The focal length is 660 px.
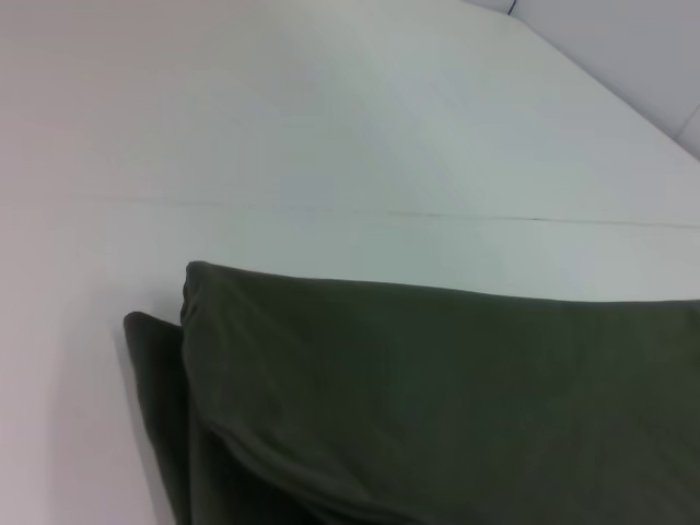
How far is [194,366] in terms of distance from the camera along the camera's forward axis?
28.7 cm

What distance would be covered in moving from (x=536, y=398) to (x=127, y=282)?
0.731 feet

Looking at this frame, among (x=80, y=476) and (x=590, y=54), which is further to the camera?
(x=590, y=54)

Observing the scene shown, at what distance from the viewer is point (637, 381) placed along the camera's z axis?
418 mm

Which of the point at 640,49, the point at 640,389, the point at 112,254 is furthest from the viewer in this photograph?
the point at 640,49

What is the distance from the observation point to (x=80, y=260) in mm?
318

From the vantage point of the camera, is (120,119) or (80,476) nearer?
(80,476)

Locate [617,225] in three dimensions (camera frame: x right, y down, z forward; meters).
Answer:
(0.250, -0.037, 0.611)

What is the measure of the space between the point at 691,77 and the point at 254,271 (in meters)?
0.81

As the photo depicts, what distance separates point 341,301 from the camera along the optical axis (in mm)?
362

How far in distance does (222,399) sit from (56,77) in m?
0.28

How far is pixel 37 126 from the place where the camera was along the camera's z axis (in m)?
0.39

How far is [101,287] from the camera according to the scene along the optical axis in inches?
12.20

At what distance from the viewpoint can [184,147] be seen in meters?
0.43

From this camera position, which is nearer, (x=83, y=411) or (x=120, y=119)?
(x=83, y=411)

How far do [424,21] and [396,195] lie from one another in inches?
19.72

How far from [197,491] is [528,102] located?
26.89 inches

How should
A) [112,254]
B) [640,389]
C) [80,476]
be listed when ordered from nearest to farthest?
1. [80,476]
2. [112,254]
3. [640,389]

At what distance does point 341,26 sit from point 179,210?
1.473 feet

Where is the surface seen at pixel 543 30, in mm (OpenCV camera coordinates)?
(329, -389, 1107)

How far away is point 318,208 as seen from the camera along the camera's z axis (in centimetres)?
43.7

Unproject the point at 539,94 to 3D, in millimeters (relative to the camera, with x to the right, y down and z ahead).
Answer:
(250, -218, 852)

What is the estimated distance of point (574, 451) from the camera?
0.34m
